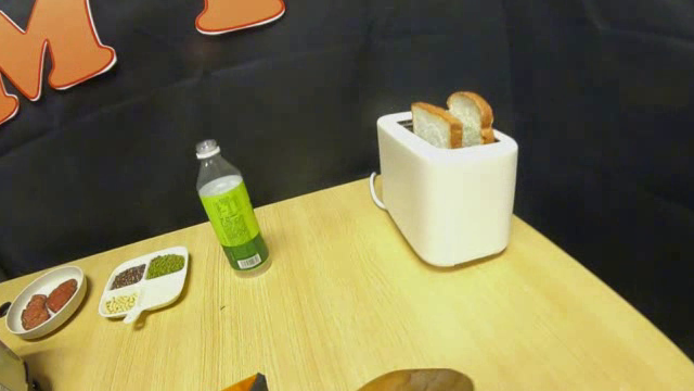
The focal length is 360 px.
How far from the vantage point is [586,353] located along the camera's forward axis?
0.753 feet

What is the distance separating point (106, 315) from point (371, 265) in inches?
15.20

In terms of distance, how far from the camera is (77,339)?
13.57 inches

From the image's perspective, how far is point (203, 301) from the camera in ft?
1.323

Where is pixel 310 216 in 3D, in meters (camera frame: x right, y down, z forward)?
(-0.060, 0.039, 0.567)

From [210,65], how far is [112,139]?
240 millimetres

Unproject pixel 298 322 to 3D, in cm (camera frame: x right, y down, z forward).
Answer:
(-5.2, 15.5, 34.8)

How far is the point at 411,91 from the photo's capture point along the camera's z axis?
2.103 ft

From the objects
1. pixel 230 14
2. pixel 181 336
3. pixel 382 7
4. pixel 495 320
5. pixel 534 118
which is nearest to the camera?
pixel 495 320

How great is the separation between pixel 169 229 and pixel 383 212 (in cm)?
43.5

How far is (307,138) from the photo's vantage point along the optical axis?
0.632 m

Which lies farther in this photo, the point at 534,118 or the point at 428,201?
the point at 534,118

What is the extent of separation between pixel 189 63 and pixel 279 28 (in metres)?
0.168

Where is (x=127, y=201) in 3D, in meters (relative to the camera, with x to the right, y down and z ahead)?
(-0.435, 0.004, 0.586)

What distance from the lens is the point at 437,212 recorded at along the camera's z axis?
1.133ft

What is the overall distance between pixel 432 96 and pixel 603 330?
0.559m

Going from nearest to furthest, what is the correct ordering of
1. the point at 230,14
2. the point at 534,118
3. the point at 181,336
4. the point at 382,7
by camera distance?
the point at 181,336
the point at 230,14
the point at 382,7
the point at 534,118

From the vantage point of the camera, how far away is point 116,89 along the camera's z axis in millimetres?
489

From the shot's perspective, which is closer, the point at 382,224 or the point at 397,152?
the point at 397,152

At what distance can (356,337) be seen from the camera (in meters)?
0.315

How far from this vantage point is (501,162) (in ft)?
1.058

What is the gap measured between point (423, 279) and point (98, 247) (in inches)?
26.40

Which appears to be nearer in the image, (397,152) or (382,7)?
(397,152)
